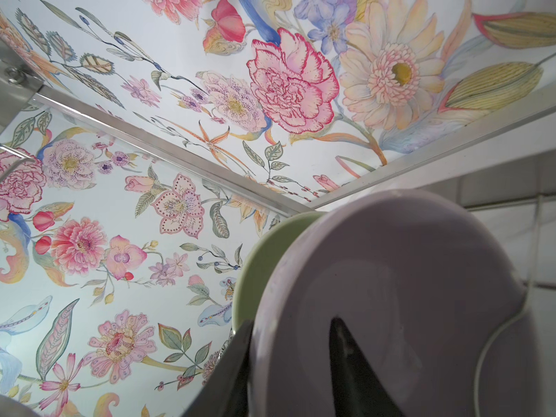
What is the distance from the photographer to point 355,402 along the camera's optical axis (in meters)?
0.061

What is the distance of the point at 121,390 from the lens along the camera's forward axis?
0.612m

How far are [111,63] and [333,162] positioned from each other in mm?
425

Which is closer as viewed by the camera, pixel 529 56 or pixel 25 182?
pixel 529 56

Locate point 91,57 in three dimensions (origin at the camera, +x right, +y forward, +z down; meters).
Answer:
(-0.333, 0.424, -0.255)

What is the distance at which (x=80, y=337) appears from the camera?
60.4cm

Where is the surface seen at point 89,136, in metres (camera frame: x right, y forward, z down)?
(-0.516, 0.661, -0.187)

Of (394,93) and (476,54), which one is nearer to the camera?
(476,54)

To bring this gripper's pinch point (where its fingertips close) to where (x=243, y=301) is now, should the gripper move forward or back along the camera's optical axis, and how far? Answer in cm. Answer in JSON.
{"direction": "forward", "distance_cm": 3.9}

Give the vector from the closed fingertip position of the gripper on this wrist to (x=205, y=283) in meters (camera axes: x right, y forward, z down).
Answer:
(-0.208, 0.592, 0.152)

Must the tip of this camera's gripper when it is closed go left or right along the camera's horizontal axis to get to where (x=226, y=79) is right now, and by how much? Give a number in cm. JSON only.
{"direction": "left", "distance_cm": 7.9}

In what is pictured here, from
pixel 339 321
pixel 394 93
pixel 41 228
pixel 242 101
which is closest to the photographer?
pixel 339 321

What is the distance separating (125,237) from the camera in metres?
0.653

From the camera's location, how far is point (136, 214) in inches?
26.23

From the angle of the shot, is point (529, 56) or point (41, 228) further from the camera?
point (41, 228)

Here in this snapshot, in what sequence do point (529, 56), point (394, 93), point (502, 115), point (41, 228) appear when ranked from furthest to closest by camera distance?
point (41, 228) > point (394, 93) > point (502, 115) > point (529, 56)

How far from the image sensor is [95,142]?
0.663 metres

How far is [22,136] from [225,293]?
0.647m

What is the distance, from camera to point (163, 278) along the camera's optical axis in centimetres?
66.4

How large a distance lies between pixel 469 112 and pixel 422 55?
7.5 cm

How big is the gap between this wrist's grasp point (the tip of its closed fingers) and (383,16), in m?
0.232

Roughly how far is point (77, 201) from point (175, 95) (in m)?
0.430

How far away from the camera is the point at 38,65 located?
54.1cm

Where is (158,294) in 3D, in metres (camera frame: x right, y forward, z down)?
(-0.319, 0.657, 0.215)

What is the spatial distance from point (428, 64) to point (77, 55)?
22.78 inches

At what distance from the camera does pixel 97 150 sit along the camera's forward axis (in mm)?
662

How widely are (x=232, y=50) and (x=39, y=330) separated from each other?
28.97 inches
